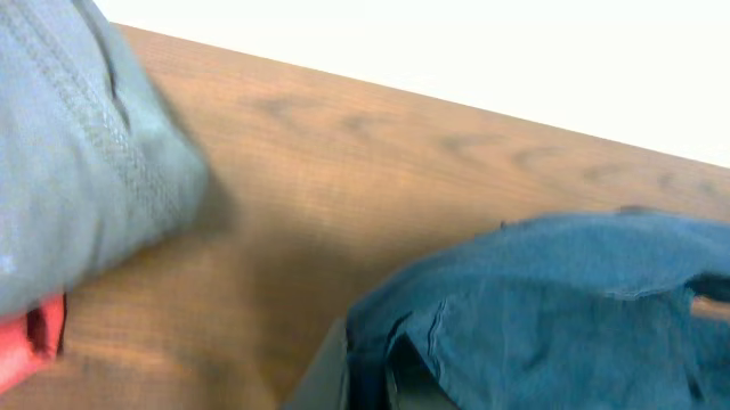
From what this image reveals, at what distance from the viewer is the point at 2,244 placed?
0.120m

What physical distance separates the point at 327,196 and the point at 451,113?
0.220m

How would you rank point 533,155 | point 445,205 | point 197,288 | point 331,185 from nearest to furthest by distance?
point 197,288, point 331,185, point 445,205, point 533,155

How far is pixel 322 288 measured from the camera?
10.35 inches

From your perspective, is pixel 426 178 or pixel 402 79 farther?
pixel 402 79

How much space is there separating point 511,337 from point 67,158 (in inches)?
10.48

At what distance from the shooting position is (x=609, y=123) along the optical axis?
1.688 feet

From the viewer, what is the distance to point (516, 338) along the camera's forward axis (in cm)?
25.8

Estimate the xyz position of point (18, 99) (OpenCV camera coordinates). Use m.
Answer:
(-0.124, -0.037, 0.130)

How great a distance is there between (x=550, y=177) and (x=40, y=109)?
1.468 ft

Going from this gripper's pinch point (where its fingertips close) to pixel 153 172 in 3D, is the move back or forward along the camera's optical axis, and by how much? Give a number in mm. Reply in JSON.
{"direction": "forward", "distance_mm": 51}

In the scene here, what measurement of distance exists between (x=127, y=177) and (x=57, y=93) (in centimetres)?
3.7

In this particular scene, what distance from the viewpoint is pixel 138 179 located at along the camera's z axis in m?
0.143

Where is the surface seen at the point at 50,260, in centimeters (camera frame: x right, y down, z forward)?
(-11.1, 1.9, 12.8)

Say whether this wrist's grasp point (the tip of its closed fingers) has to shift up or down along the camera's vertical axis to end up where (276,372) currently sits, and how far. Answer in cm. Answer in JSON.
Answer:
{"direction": "down", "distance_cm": 6.6}

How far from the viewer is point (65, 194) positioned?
0.428 ft

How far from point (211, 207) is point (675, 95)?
58.0cm

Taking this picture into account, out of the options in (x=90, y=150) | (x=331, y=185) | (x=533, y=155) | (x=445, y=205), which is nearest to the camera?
(x=90, y=150)

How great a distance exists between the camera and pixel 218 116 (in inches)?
13.26

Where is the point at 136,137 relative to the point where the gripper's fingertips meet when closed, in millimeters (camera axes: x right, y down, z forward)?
(-89, -60, 48)

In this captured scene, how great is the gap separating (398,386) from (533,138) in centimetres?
47.7

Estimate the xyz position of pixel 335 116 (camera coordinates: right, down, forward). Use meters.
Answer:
(-0.034, -0.093, 0.386)

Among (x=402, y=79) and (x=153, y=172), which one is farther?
(x=402, y=79)

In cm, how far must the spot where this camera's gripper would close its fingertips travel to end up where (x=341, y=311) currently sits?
16.7

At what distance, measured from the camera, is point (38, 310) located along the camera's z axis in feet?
0.627

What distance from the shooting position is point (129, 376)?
198mm

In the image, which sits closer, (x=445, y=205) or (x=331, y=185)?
(x=331, y=185)
